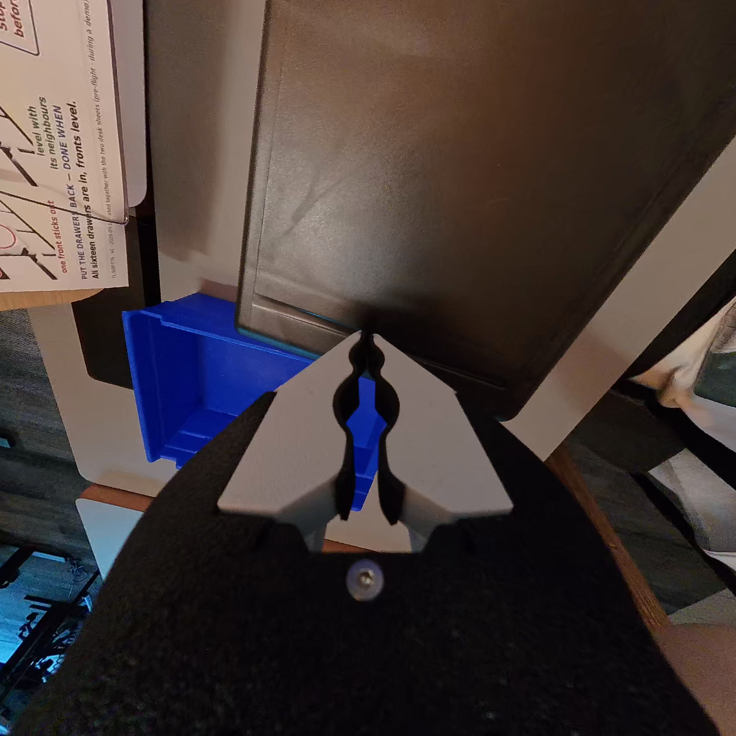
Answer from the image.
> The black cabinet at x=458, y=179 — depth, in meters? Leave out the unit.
0.115
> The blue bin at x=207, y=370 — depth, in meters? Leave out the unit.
0.432
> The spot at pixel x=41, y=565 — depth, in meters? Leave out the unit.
2.423
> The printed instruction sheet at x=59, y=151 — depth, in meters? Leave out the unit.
0.197
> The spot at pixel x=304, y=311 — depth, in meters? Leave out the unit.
0.147
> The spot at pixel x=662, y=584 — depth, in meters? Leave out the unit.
1.938
